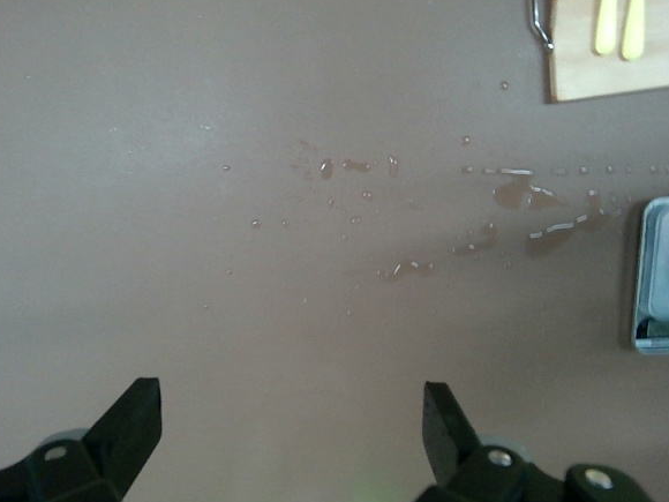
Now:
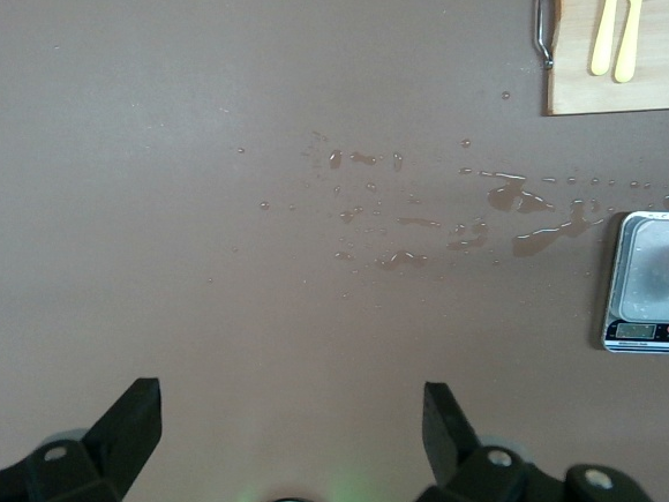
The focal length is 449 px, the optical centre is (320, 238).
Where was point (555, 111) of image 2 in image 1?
[559, 97]
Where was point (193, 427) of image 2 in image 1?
[201, 461]
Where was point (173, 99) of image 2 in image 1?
[151, 120]
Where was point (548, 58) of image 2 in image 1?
[547, 40]
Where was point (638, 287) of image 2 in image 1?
[668, 281]
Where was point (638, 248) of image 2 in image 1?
[664, 239]
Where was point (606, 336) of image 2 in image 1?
[636, 336]
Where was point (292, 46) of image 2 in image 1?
[270, 53]
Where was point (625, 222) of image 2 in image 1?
[647, 211]
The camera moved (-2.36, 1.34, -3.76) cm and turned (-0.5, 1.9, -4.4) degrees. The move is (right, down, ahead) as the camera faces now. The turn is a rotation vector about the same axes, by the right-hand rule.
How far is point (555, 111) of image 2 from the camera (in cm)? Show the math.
In image 1: (559, 97)
Lens distortion: small
With the camera's turn undone = (559, 97) rotated by (0.5, -1.9, 4.4) degrees = (551, 113)
Disparity in x = 551 - 555 = -4 px, too small to triangulate
Estimated depth ≈ 57.3 cm
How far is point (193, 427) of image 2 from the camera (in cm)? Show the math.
In image 1: (201, 461)
Lens distortion: small
With the camera's turn undone = (201, 461) rotated by (0.5, -1.9, 4.4) degrees = (169, 448)
Disparity in x = 169 - 193 = -24 px
Pixels from centre = 169 - 320 = -151 px
Depth = (focal length × move right - pixels from centre × move ahead) / disparity = (449 × (-2.36) - (-151) × (-3.76)) / (-24) = (-1059.64 - 567.76) / (-24) = -1627.4 / (-24) = 67.8 cm
